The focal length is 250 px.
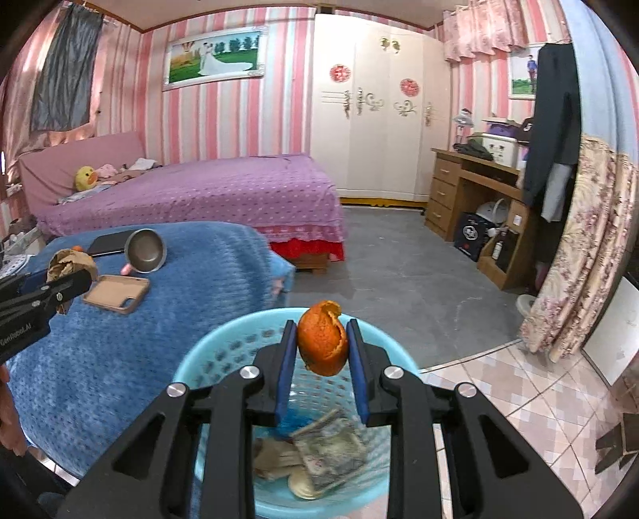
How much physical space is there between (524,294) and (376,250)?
106.3 cm

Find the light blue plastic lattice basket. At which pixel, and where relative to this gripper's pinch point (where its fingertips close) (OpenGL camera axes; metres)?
(224, 351), offset (-0.117, -0.072, -0.138)

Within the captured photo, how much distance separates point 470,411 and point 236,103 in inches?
126.26

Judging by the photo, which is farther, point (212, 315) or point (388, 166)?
point (388, 166)

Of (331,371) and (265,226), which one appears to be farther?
(265,226)

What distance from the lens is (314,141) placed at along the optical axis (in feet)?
7.194

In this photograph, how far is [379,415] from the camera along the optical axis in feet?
0.201

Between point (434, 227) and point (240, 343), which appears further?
point (434, 227)

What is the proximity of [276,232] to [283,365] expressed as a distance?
1.070 meters

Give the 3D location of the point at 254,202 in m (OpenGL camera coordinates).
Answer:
(-0.292, 0.266, -1.050)

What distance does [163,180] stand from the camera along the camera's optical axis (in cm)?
137.5

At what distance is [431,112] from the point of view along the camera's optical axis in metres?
2.141

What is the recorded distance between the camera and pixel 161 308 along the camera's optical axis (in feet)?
0.947

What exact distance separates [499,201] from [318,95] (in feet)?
6.025

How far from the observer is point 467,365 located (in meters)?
0.778

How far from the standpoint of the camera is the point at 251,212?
106.7cm

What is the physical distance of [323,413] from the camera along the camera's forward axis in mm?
368

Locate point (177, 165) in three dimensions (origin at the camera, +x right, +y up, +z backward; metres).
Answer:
(-1.610, 1.096, -2.293)
